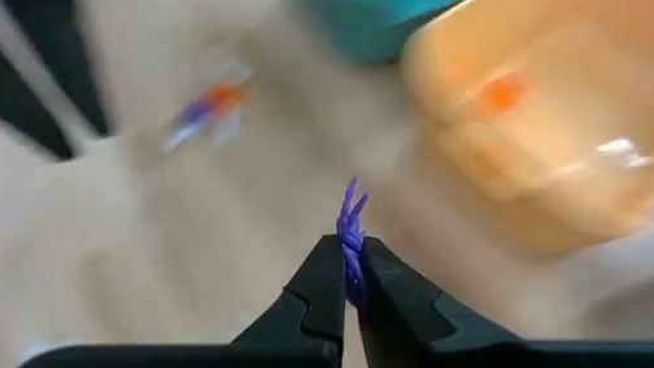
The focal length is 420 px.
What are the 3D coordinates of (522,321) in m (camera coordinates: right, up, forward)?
(0.106, -0.075, 0.227)

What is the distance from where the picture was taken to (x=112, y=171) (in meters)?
0.27

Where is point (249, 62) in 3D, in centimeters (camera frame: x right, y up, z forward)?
(-5.8, 9.1, 31.2)

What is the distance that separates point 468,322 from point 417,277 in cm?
1.8

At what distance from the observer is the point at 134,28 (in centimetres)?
32.8

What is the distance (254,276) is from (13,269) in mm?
142

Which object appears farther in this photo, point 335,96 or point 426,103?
point 335,96

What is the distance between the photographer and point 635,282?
23.7 centimetres

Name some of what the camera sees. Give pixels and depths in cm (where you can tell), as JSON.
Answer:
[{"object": "orange bin", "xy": [578, 114], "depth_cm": 28.6}, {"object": "small purple trinket", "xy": [353, 223]}]

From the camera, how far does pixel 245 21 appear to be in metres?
0.33

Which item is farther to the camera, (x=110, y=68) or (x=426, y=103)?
(x=110, y=68)

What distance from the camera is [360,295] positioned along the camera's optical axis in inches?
3.66

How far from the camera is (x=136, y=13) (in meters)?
0.34

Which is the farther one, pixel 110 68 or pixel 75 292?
pixel 110 68

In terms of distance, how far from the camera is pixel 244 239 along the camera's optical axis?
0.812 feet

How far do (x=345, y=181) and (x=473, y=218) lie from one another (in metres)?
0.08

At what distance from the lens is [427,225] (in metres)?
0.25

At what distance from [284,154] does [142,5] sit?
18.9cm
